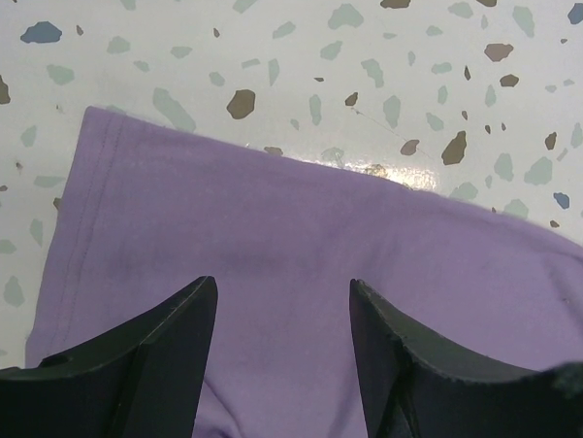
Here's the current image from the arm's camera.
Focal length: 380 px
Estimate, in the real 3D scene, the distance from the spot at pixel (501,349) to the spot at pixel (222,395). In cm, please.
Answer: Going straight from the spot at pixel (501,349) to the spot at pixel (222,395) covers 19.1 cm.
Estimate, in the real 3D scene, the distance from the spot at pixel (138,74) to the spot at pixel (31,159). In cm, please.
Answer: Going straight from the spot at pixel (138,74) to the spot at pixel (31,159) covers 7.4 cm.
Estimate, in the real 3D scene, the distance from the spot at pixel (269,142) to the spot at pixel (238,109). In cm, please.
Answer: Going straight from the spot at pixel (269,142) to the spot at pixel (238,109) covers 2.6 cm.
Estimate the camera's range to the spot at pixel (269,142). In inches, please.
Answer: Seen from the camera, the spot at pixel (269,142) lies at a depth of 8.9 in.
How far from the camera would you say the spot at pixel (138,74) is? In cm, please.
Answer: The estimated depth of the spot at pixel (138,74) from the camera is 21.3 cm.
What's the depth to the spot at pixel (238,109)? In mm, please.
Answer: In this image, the depth of the spot at pixel (238,109) is roughly 223 mm.
